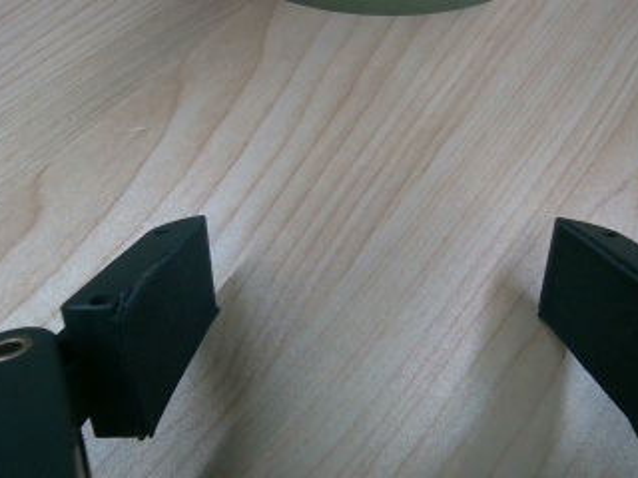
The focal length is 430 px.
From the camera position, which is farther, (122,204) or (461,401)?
(122,204)

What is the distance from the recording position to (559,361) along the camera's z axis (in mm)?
93

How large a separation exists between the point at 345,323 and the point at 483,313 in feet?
0.106

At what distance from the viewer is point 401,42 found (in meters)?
0.139

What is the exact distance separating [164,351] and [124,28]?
0.402 feet

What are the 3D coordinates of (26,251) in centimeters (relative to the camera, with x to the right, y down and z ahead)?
(-7.3, 0.3, 11.2)

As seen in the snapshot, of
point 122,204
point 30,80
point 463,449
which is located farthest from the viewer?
point 30,80

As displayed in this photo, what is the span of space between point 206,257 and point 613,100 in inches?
4.98

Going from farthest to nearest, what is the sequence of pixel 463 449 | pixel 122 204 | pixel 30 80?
pixel 30 80, pixel 122 204, pixel 463 449

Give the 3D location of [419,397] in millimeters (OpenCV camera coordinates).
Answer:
(22, 34, 92)

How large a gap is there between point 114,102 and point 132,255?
7.8 centimetres

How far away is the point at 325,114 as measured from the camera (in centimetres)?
12.7

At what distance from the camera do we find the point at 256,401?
93 mm

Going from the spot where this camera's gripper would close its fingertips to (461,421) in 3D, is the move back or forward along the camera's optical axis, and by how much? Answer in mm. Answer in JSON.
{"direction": "back", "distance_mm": 23}

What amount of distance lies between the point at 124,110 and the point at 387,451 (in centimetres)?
11.7

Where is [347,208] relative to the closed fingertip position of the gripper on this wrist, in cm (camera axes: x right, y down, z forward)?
(-0.9, -1.5, 0.1)

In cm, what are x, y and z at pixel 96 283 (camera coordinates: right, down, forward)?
(-3.4, 0.7, 6.8)

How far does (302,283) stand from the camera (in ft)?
0.343

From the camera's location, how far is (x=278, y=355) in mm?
97

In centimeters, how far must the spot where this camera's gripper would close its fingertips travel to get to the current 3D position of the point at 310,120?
4.8

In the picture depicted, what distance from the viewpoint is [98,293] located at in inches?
2.55

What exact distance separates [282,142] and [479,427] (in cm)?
8.7

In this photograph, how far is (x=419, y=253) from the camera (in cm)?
10.6

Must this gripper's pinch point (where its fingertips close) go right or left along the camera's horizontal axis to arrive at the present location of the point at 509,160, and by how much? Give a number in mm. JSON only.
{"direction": "right", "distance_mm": 36}

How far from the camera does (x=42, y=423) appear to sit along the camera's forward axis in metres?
0.051

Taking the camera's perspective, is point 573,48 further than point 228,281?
Yes

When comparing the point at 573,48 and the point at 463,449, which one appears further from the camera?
the point at 573,48
